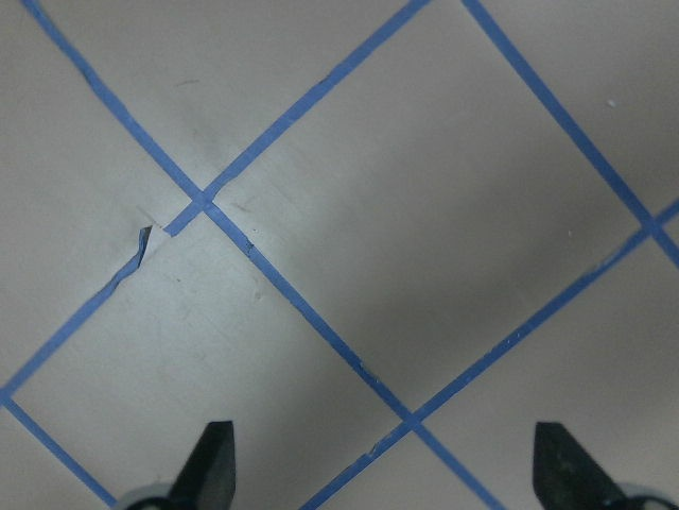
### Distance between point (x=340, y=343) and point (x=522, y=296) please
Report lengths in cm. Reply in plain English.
That's roughly 15.3 centimeters.

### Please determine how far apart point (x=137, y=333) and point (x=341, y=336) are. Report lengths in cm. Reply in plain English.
Around 17.2 centimeters.

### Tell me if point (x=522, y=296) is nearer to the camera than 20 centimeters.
No.

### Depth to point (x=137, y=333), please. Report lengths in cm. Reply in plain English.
Close to 41.3 centimeters.

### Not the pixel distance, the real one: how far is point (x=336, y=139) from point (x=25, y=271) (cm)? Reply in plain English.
~28.1 centimeters

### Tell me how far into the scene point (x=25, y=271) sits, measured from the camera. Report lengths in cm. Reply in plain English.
Depth: 40.9 centimeters.

